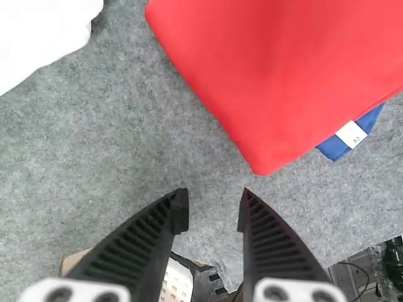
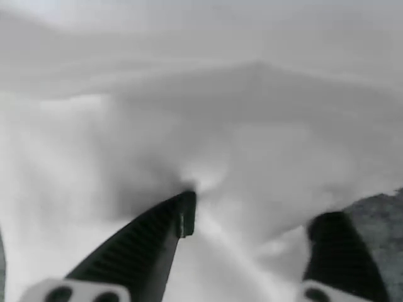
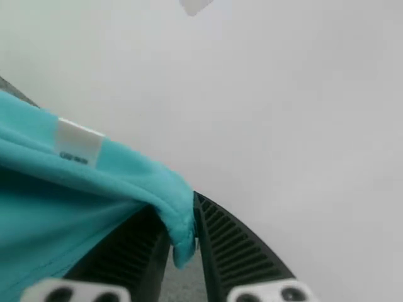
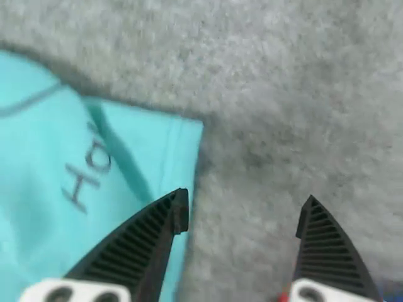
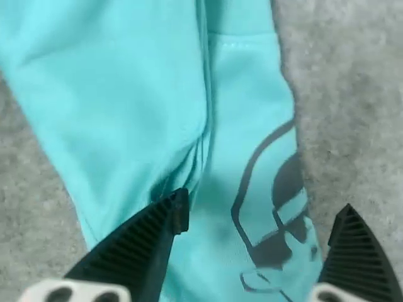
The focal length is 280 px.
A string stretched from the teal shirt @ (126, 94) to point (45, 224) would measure 3.6 inches.
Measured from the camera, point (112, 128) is 5.1 inches away.
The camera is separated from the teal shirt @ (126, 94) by 5.0 inches.
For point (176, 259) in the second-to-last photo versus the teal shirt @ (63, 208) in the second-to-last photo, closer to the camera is the teal shirt @ (63, 208) in the second-to-last photo.
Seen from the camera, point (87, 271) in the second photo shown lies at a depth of 3.8 inches.
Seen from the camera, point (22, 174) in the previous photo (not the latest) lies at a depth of 5.7 inches.
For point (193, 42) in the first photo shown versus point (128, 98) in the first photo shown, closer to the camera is point (193, 42) in the first photo shown.
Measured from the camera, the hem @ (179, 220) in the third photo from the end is 4.7 inches away.
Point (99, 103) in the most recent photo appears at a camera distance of 5.0 inches.
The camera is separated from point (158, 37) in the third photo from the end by 19.3 inches.
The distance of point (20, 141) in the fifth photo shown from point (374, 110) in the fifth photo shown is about 7.2 inches.
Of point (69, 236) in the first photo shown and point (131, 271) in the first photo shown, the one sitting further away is point (69, 236) in the first photo shown.
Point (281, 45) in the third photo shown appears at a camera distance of 18.1 inches.
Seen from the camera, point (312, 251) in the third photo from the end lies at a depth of 20.7 inches.
